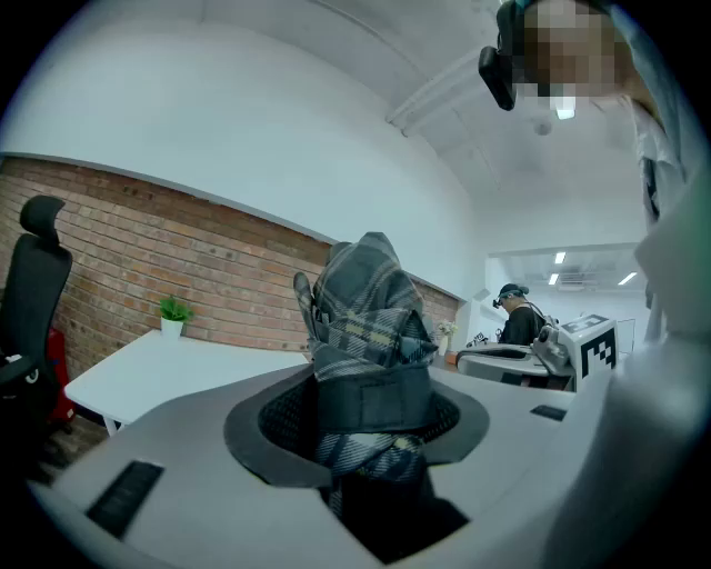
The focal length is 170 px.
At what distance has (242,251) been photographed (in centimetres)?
81.8

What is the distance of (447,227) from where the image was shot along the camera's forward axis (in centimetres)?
181.6

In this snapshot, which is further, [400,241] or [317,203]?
[400,241]

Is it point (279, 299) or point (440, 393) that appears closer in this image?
point (440, 393)

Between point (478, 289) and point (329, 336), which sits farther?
point (478, 289)

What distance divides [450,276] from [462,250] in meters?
0.558

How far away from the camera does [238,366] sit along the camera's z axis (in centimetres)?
62.7

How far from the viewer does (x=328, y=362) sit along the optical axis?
0.083 meters

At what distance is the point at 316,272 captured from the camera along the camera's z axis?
1067 millimetres

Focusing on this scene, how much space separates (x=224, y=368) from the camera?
22.48 inches

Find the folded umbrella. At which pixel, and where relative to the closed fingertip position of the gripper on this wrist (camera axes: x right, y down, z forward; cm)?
(368, 317), offset (-0.1, -3.6, -2.2)

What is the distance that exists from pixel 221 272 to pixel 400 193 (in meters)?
1.436

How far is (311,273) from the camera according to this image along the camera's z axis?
1049 millimetres

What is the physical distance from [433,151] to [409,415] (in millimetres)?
2743

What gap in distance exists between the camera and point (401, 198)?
133.8 centimetres

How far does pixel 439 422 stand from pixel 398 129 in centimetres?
219.7

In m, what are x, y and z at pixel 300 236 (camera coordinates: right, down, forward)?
(-0.348, -0.302, 1.003)

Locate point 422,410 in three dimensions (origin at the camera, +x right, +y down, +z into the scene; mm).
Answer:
(32, 60, 66)
